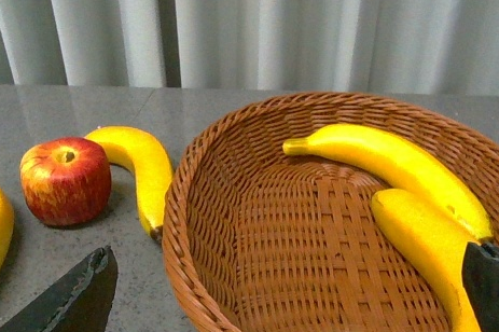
Q1. Not the length, the width: how wide is the apple? Roughly is fine.
A1. 0.07 metres

Q2. distance from camera to the wicker basket? Roughly is fine.
A2. 0.30 metres

Q3. Give an estimate of the distance between the wicker basket at (286, 275) and the long basket banana at (407, 167). Roughly is fine.
A3. 0.14 metres

Q4. How far back from the lens is the apple? Roughly is fine.
A4. 0.34 metres

